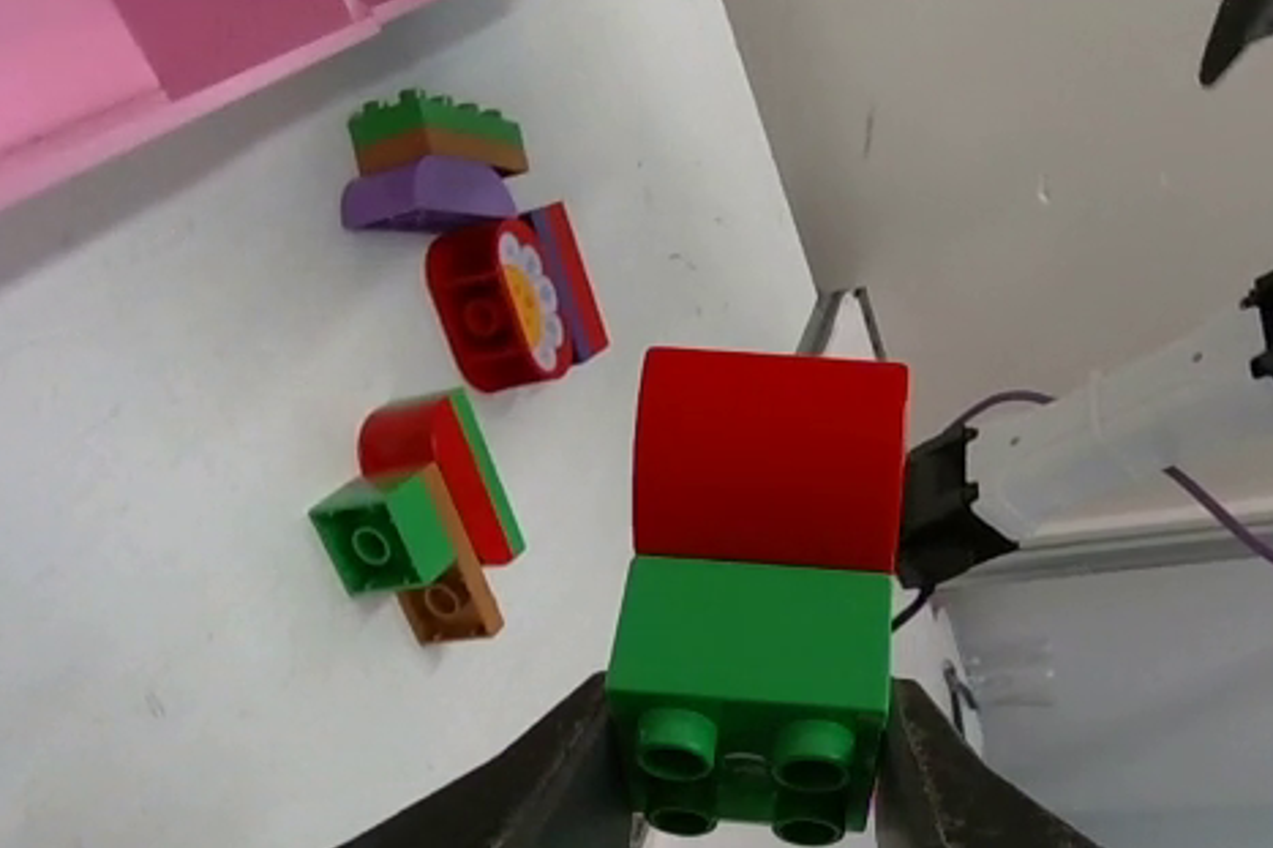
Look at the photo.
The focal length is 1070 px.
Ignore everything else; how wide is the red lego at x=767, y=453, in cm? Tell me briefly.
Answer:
Maybe 3.1 centimeters.
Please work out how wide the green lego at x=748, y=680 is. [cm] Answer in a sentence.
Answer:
It measures about 3.1 centimeters.
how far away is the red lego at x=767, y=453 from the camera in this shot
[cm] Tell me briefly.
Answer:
Approximately 12.5 centimeters.
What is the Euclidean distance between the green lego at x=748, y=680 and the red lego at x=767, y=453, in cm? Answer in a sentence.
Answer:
It comes to 2.7 centimeters.
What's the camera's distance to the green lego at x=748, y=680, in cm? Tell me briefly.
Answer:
Approximately 11.8 centimeters.
